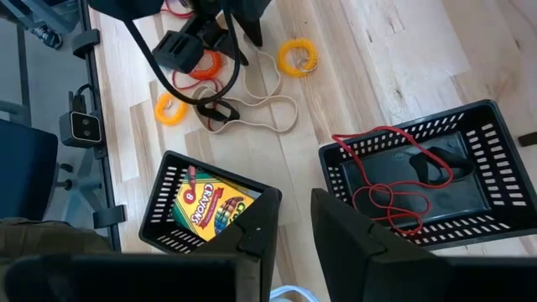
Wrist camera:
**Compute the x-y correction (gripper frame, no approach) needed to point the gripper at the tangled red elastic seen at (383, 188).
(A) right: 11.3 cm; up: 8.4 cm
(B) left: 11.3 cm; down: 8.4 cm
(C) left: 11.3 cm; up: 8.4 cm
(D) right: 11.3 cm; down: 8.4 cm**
D

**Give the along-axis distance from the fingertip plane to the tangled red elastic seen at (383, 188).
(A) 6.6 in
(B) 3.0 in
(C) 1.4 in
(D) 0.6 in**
A

